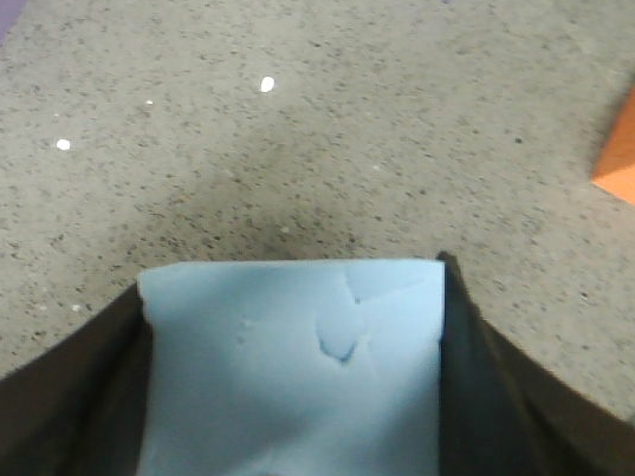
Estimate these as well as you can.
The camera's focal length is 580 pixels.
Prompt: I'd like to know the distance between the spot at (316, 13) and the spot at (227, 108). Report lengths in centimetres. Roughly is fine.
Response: 7 cm

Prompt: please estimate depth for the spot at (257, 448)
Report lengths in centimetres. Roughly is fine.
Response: 10 cm

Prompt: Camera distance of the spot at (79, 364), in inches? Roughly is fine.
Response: 3 in

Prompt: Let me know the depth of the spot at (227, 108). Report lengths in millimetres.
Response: 299 mm

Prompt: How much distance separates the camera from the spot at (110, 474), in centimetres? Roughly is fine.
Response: 9 cm

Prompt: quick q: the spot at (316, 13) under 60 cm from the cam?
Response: Yes

